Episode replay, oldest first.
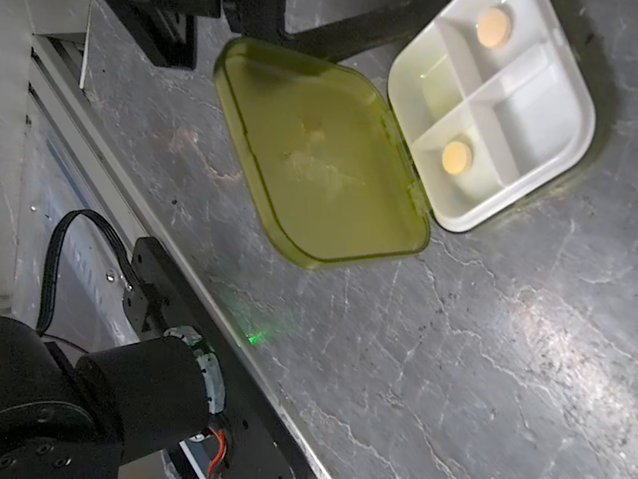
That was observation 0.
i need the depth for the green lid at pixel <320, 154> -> 18.1cm
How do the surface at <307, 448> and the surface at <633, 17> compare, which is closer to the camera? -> the surface at <633, 17>
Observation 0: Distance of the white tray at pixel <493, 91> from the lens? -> 16.4cm
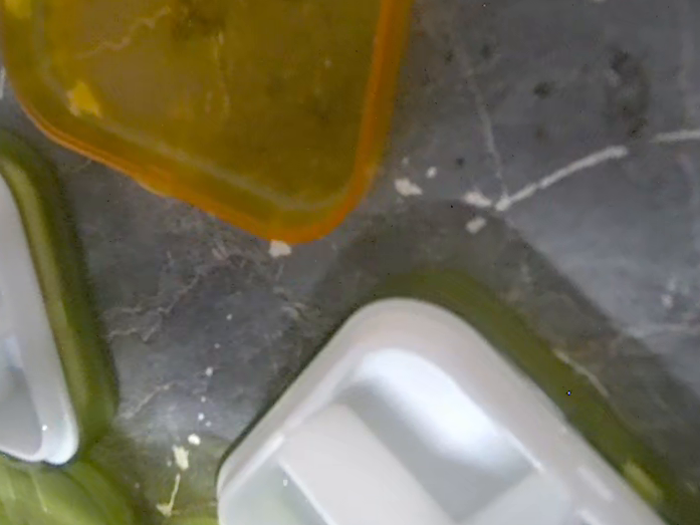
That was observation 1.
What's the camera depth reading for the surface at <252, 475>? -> 11.6cm
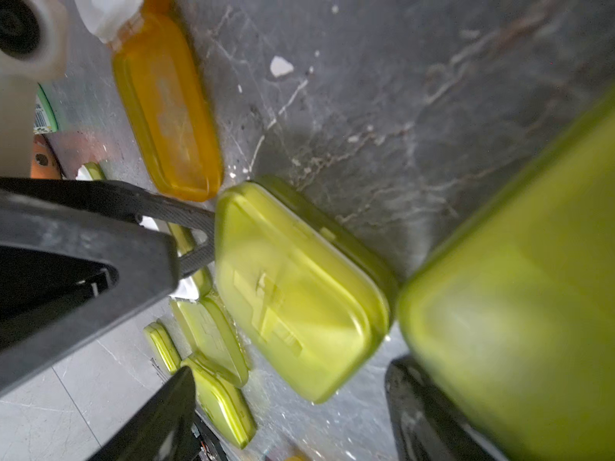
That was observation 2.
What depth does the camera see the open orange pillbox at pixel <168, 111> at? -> 12.9cm
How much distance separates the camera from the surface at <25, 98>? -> 9.5cm
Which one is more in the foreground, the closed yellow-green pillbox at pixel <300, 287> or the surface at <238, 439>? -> the closed yellow-green pillbox at pixel <300, 287>
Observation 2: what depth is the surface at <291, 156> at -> 9.4cm
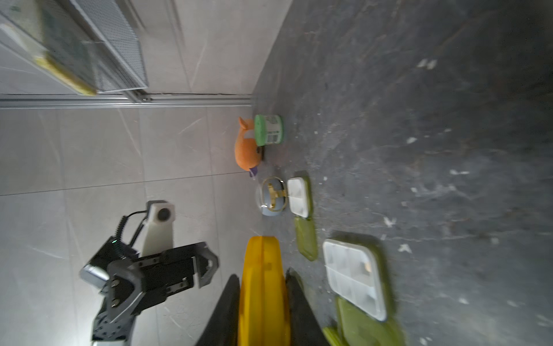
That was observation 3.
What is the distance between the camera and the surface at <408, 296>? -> 18.3cm
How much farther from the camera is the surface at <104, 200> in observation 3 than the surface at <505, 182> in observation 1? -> 60.7cm
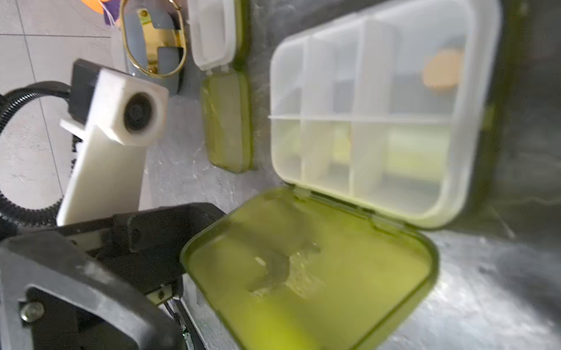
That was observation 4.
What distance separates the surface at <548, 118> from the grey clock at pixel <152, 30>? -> 28.7cm
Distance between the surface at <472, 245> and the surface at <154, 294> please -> 16.3cm
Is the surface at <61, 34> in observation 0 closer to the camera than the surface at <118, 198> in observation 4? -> no
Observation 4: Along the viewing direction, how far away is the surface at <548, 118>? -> 9.3cm
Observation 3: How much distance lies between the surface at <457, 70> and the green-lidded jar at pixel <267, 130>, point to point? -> 32.9cm
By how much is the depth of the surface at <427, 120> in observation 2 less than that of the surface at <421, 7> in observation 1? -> 2.6cm
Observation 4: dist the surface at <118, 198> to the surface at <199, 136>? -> 15.4cm
